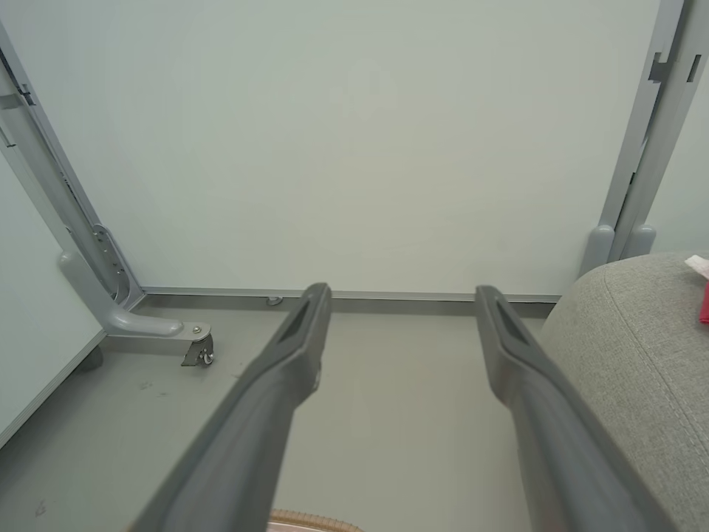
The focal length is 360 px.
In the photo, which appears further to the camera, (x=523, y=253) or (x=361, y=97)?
(x=523, y=253)

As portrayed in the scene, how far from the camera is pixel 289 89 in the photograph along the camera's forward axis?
563 millimetres

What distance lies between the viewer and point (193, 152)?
2.145 feet

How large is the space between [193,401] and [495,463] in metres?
0.534

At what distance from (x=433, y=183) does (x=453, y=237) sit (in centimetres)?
11.2

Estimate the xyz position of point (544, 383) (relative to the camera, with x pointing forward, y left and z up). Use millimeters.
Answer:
(69, -38, -24)

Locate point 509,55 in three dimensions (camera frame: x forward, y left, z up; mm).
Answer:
(481, -217, 295)

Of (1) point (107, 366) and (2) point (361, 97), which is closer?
(2) point (361, 97)

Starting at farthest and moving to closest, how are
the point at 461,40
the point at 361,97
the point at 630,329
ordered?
1. the point at 361,97
2. the point at 461,40
3. the point at 630,329

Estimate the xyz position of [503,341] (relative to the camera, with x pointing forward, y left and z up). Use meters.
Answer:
(0.081, -0.034, -0.018)

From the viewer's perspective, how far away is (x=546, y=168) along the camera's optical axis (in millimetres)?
556

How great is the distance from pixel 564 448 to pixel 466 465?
553 millimetres

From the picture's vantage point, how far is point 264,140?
0.617m

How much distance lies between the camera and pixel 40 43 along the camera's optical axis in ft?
1.918

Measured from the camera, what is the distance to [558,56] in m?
0.469

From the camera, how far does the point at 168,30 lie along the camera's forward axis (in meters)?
0.543

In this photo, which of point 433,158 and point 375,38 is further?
point 433,158

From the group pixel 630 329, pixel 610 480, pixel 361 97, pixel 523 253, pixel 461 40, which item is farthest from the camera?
pixel 523 253

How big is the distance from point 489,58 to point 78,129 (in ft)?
2.291

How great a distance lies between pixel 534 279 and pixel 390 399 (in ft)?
1.168

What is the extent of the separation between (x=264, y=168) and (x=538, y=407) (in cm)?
64.3

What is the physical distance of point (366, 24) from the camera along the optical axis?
0.493 meters

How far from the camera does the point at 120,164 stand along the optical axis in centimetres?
69.3
